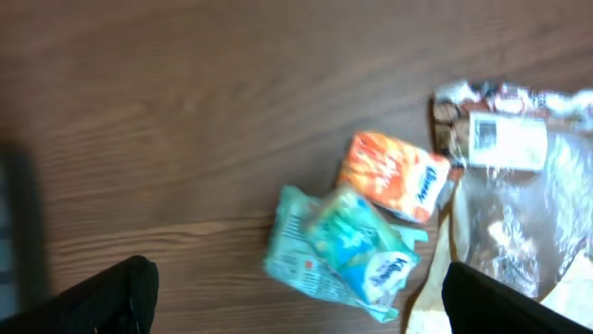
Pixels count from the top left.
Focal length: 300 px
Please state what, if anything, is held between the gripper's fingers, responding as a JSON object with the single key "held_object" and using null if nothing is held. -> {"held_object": null}
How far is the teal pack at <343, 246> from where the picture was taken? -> about 0.210 meters
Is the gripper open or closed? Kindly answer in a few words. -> The gripper is open.
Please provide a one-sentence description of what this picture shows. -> The picture shows a brown wooden surface bearing small orange and teal-green packs beside clear plastic packaging with a white barcode label, with two dark gripper fingertips visible along the bottom edge.
